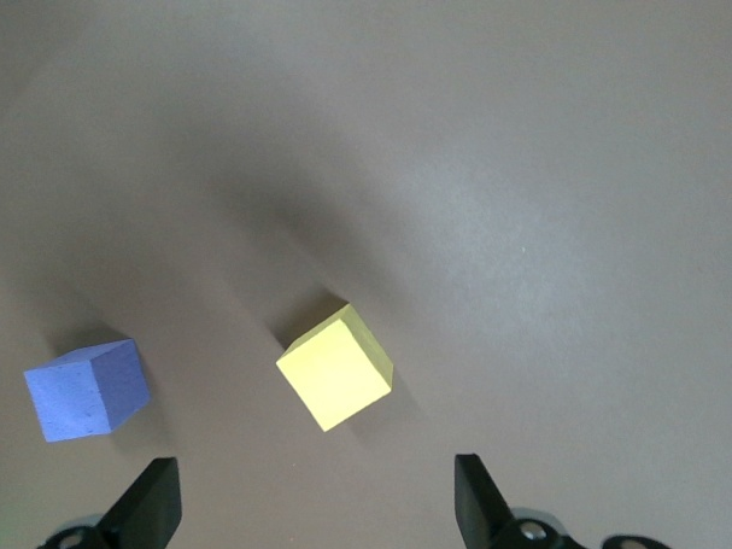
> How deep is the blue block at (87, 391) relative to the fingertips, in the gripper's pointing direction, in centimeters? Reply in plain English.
Around 19.3 cm to go.
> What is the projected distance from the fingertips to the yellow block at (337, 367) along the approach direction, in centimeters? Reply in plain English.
It's 16.8 cm.
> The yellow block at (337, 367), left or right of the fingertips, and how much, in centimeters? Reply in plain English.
Best guess: 0.4 cm to the right.
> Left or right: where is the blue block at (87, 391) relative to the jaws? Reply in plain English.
Hmm, left.
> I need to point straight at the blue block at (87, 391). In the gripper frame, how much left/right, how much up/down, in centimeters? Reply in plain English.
You'd move 18.9 cm to the left and 4.0 cm down.
